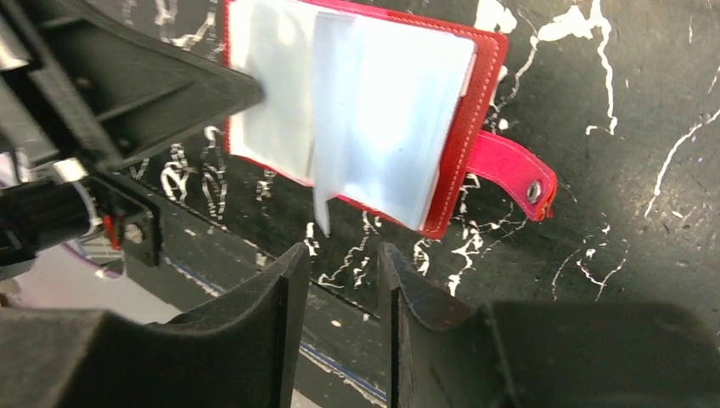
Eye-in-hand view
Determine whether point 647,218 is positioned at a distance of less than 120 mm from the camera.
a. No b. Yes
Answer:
a. No
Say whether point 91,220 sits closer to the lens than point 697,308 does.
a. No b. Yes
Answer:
a. No
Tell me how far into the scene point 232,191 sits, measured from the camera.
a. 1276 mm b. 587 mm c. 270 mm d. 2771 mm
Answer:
c. 270 mm
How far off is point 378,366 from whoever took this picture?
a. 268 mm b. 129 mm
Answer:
a. 268 mm
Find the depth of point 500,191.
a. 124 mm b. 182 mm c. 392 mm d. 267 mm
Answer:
b. 182 mm
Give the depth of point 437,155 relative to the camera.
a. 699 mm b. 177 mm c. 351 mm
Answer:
b. 177 mm
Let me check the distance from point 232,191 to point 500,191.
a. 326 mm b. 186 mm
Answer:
b. 186 mm
